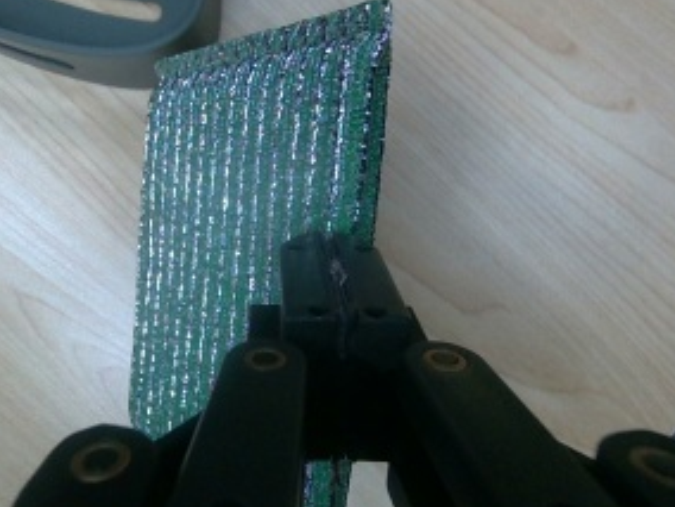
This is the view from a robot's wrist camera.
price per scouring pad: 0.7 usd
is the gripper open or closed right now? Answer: the gripper's jaws look closed.
Which is the more distant of the surface at (443, 153) and the green sheet at (257, 170)? Answer: The surface at (443, 153).
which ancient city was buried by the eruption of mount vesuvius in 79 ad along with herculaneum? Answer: that was pompeii.
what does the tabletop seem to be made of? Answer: it looks like light wood or a wood-grain laminate.
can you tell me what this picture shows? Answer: a black gripper is over a shiny green striped piece of material on a pale wood-grain surface, with part of a grey-blue object with openings at the top left.
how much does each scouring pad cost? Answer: each scouring pad costs 0.7 usd.
